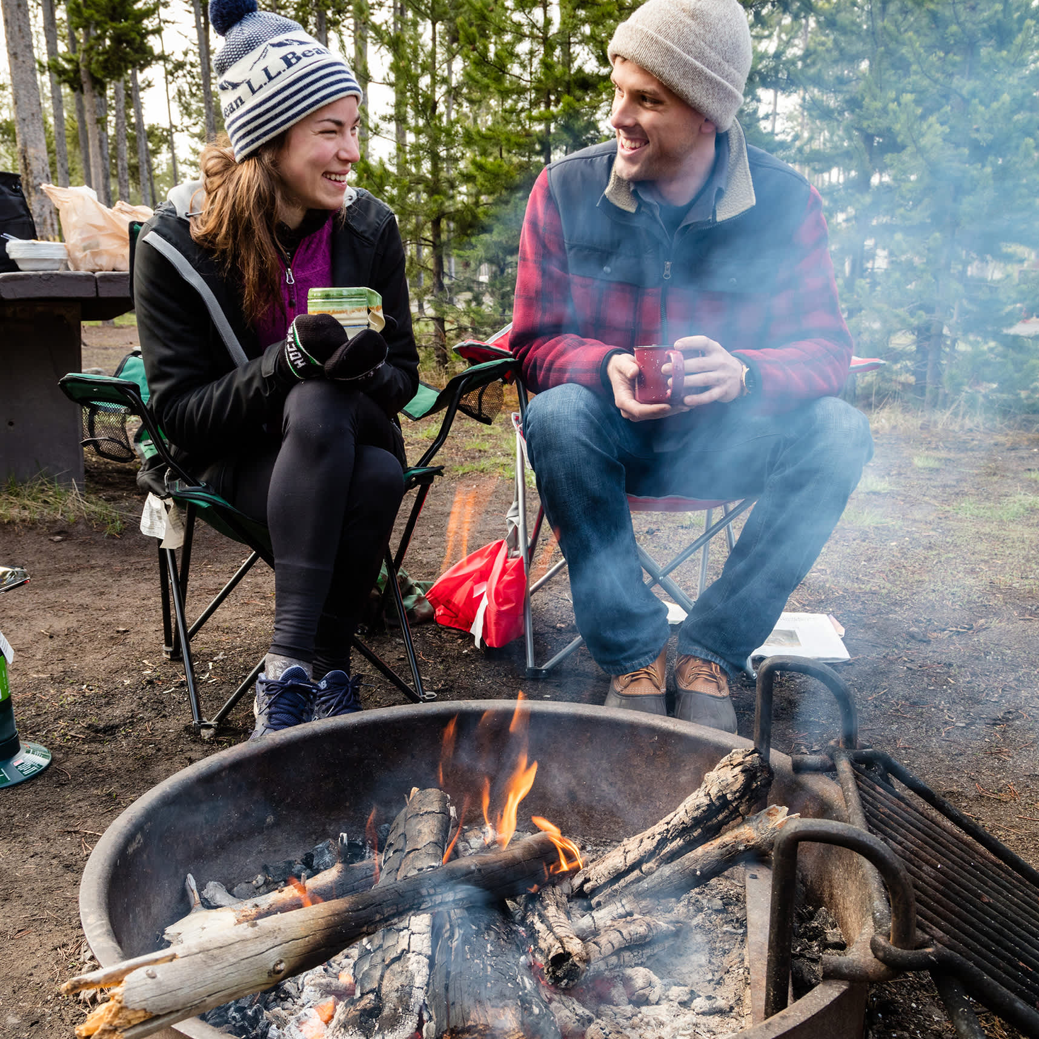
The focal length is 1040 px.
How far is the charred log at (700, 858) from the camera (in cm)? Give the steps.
Endpoints: (612, 912), (787, 818)
Physical size ≈ 33.5 cm
Size in pixels = √((787 − 612)² + (912 − 818)²) = 199 px
Distance from the camera = focal length × physical size ÷ size in pixels = 1040 × 33.5 ÷ 199 = 175.1 cm
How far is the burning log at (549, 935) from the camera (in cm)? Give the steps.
Endpoints: (535, 894), (576, 983)
Physical size ≈ 16.4 cm
Size in pixels = √((576 − 535)² + (983 − 894)²) = 98 px
Distance from the camera = focal length × physical size ÷ size in pixels = 1040 × 16.4 ÷ 98 = 174.0 cm
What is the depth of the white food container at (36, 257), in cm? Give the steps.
Endpoints: (6, 253), (67, 258)
Physical size ≈ 32.3 cm
Size in pixels = √((67 − 6)² + (258 − 253)²) = 61 px
Distance from the camera = focal length × physical size ÷ size in pixels = 1040 × 32.3 ÷ 61 = 550.7 cm
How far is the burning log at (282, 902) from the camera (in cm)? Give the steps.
Endpoints: (167, 939), (376, 866)
Physical size ≈ 37.3 cm
Size in pixels = √((376 − 167)² + (939 − 866)²) = 221 px
Distance from the camera = focal length × physical size ÷ size in pixels = 1040 × 37.3 ÷ 221 = 175.5 cm
